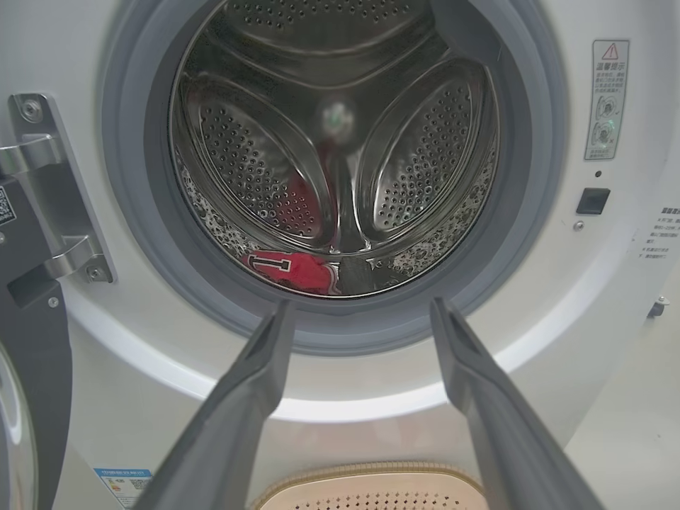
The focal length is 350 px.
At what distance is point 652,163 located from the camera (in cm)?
22.6

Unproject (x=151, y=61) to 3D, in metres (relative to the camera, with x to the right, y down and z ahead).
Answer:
(-0.110, -0.113, 0.201)

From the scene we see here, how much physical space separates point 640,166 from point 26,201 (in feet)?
1.338

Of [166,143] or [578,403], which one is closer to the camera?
[166,143]

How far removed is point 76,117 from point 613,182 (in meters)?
0.373

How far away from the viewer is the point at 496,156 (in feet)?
0.867

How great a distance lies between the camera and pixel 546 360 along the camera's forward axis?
319 mm

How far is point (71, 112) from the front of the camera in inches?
8.51

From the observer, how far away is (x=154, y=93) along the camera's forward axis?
0.216 meters

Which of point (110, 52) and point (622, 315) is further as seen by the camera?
point (622, 315)

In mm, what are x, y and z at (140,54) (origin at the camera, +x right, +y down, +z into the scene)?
(-115, -116, 198)

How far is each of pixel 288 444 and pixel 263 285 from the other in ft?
0.582

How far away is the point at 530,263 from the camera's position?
0.284 metres

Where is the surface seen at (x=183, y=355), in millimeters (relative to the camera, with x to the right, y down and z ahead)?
(-145, 95, 329)

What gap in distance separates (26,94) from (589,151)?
0.370m

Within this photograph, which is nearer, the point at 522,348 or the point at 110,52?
the point at 110,52

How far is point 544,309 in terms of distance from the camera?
0.306 m

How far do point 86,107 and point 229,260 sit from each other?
16.0 centimetres

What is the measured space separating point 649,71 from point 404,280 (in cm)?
24.0

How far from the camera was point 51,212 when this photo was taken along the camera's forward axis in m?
0.238

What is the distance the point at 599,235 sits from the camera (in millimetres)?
267
